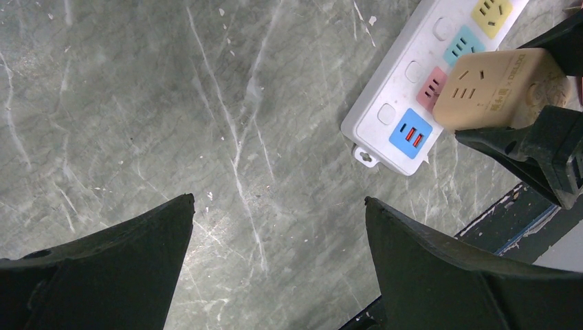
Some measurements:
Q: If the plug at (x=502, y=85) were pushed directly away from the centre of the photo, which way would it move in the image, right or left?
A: Right
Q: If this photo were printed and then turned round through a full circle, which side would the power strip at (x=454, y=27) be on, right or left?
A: Right
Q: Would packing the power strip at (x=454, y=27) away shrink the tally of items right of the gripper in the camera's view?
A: Yes
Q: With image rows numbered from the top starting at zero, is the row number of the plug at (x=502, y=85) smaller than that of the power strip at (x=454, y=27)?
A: No
